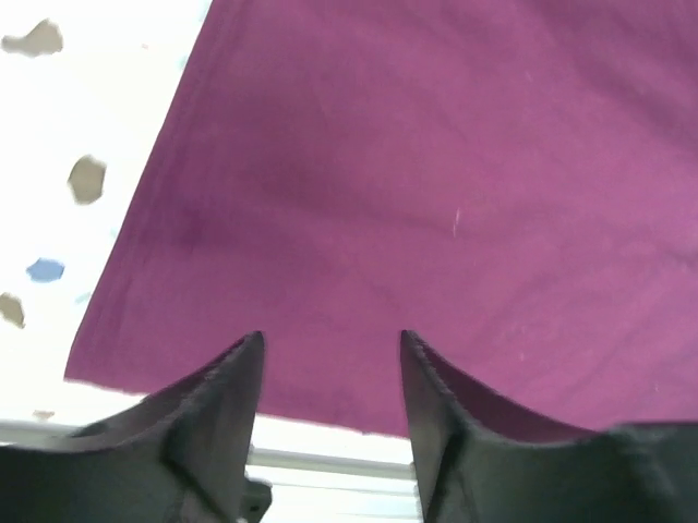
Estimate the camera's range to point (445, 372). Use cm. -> 10.3 cm or so.
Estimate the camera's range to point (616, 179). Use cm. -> 21.6 cm or so.
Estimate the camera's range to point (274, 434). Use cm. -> 25.8 cm or so.
